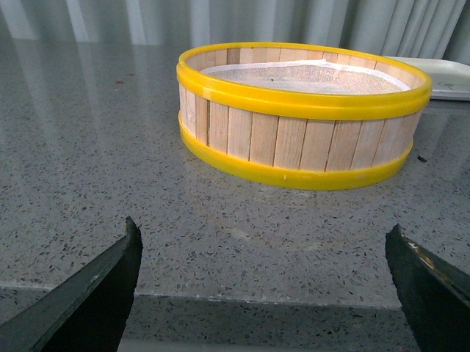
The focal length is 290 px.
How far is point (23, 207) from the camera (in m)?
0.181
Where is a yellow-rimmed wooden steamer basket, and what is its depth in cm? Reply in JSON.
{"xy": [276, 137], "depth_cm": 19.5}
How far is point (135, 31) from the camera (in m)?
0.711
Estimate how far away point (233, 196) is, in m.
0.202
